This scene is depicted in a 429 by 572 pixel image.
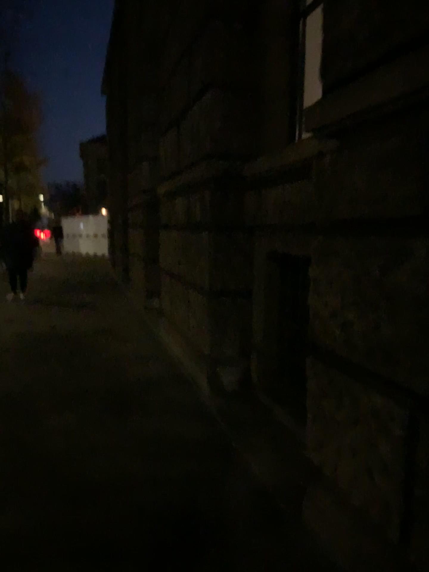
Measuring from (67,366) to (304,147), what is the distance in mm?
3052

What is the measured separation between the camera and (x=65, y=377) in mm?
4152

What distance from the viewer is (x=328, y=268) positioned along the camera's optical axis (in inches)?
74.0

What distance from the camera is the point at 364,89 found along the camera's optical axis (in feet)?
5.09

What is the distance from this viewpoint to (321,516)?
195 centimetres

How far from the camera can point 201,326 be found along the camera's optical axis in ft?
13.5

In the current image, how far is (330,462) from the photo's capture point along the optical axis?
1.89 meters

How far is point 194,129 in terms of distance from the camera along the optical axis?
3984 mm

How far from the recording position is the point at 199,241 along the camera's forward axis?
405 centimetres

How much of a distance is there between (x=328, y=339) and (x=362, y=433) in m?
0.38

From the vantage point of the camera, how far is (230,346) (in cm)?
372

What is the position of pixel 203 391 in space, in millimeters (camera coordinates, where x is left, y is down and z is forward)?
(82, 885, 3811)

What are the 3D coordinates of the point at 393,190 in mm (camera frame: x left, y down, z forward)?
(-548, -274, 1463)

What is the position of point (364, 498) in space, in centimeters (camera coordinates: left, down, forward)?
(-52, 76, 167)
